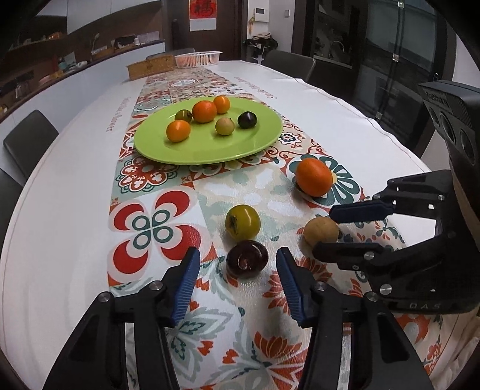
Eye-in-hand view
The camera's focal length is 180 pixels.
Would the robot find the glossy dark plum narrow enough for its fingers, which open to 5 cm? Yep.
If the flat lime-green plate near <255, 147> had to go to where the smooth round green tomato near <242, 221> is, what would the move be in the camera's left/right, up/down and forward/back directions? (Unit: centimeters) 1.6 to the left, then 7.6 down, then 6.6 back
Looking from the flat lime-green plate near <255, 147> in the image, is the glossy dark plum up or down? down
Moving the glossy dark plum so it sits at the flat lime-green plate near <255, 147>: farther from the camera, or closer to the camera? farther
